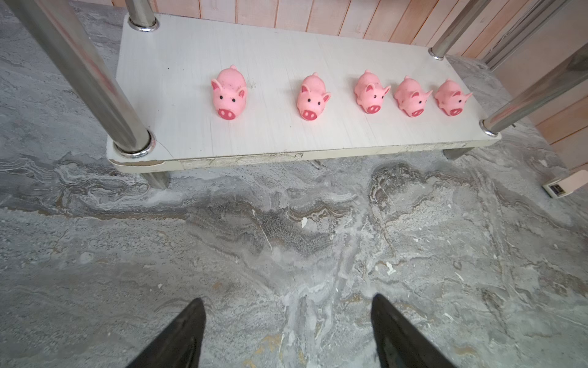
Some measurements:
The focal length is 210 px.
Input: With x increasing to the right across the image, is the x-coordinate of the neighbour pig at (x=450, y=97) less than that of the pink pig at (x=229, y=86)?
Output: no
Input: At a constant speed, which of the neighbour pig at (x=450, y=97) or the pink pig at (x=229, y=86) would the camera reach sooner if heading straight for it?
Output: the pink pig
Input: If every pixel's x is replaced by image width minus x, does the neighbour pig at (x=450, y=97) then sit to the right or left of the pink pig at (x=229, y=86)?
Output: left
